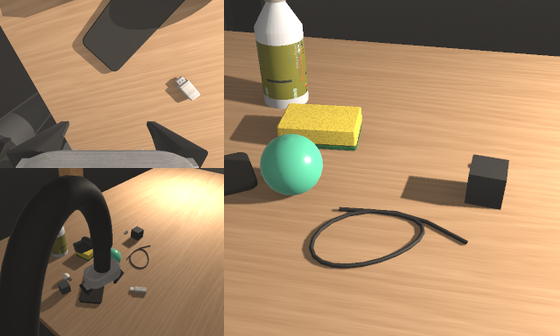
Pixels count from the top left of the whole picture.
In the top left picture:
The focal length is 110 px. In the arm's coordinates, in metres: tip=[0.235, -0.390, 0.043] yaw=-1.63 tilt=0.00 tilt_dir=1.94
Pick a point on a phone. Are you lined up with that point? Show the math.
Phone: pixel (130, 24)
Where the gripper would land: (108, 85)
Gap right in the picture ≈ 0.030 m
Gap up in the picture ≈ 0.096 m
Picture right, in the arm's axes = (cos(yaw), sin(yaw)) = (cos(-1.63), sin(-1.63)) = (-0.059, -0.998)
Picture up, in the arm's axes = (-sin(yaw), cos(yaw)) = (0.998, -0.059)
Move = gap right · picture right + gap up · picture up = 0.030 · (-0.059, -0.998) + 0.096 · (0.998, -0.059) = (0.094, -0.036) m
Target = tip + move = (0.235, -0.390) + (0.094, -0.036) = (0.329, -0.426) m
Distance to move = √(0.094² + (-0.036)²) = 0.101 m
Lined up (within 0.02 m)? 0.101 ≥ 0.02, so no
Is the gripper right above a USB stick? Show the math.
USB stick: pixel (187, 88)
Where the gripper would land: (108, 85)
Gap right in the picture ≈ 0.138 m
Gap up in the picture ≈ 0.000 m
Picture right, in the arm's axes = (cos(yaw), sin(yaw)) = (cos(-1.63), sin(-1.63)) = (-0.059, -0.998)
Picture up, in the arm's axes = (-sin(yaw), cos(yaw)) = (0.998, -0.059)
Move = gap right · picture right + gap up · picture up = 0.138 · (-0.059, -0.998) + 0.000 · (0.998, -0.059) = (-0.008, -0.138) m
Target = tip + move = (0.235, -0.390) + (-0.008, -0.138) = (0.227, -0.528) m
Distance to move = √((-0.008)² + (-0.138)²) = 0.138 m
Lined up (within 0.02 m)? 0.138 ≥ 0.02, so no
